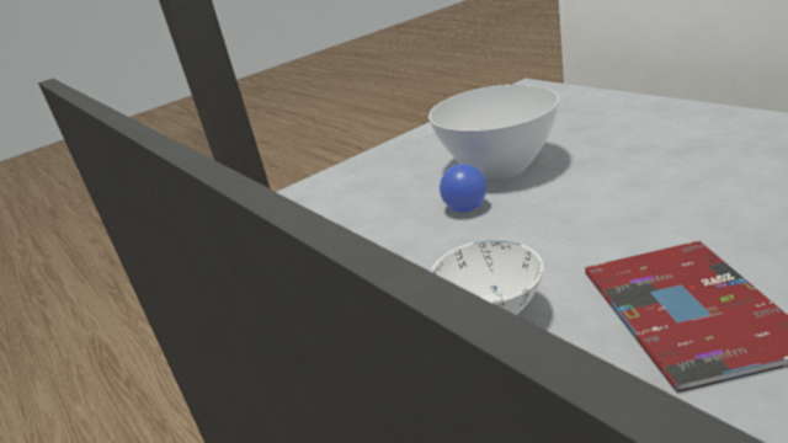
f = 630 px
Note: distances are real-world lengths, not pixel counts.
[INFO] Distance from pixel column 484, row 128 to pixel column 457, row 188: 22.8 centimeters
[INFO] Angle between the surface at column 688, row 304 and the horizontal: 0°
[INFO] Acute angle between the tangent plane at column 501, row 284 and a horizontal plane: 52°
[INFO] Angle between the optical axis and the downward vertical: 63°
